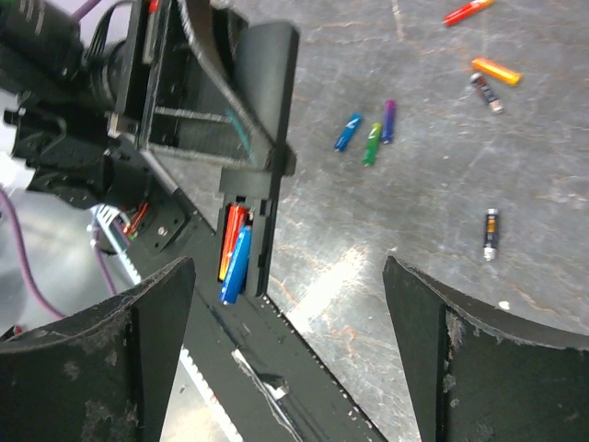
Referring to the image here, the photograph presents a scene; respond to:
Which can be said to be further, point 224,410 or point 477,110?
point 224,410

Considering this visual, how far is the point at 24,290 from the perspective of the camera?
0.57 meters

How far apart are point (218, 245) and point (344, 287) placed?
0.569ft

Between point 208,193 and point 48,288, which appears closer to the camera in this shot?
point 208,193

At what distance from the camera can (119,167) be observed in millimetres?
434

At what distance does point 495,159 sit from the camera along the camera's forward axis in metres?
0.31

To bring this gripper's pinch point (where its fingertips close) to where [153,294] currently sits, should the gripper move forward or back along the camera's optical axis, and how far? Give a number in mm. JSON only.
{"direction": "back", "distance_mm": 42}

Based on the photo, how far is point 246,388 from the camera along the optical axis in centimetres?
36.6

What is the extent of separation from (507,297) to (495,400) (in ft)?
0.84

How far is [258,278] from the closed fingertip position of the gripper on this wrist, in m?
0.05

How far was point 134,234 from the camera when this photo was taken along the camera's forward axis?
47.5cm

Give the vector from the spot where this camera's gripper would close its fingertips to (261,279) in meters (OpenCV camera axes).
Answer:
(-0.015, 0.014, 0.049)

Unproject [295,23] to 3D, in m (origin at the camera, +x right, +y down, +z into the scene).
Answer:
(0.004, -0.243, 0.438)

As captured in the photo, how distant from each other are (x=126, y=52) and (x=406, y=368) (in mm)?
222

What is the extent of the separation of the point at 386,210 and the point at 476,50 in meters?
0.17

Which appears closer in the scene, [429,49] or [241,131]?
[241,131]

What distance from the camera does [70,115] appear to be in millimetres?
287

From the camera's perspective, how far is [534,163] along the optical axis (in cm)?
29.8

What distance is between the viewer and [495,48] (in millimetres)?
330

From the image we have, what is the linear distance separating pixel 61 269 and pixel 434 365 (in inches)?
23.13

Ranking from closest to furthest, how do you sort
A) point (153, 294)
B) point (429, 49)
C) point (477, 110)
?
point (153, 294) < point (477, 110) < point (429, 49)

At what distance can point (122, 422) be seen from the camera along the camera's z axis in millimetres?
87

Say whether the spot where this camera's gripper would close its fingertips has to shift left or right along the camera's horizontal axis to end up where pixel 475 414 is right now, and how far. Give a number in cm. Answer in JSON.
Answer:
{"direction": "right", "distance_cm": 4.2}

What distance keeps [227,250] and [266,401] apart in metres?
0.22

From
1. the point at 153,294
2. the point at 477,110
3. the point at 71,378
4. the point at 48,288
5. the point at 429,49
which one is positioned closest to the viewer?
the point at 71,378

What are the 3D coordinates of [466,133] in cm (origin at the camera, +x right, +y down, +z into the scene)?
(15.8, -8.1, 32.6)

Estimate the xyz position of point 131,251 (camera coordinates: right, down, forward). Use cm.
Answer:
(-21.6, 4.0, 48.0)
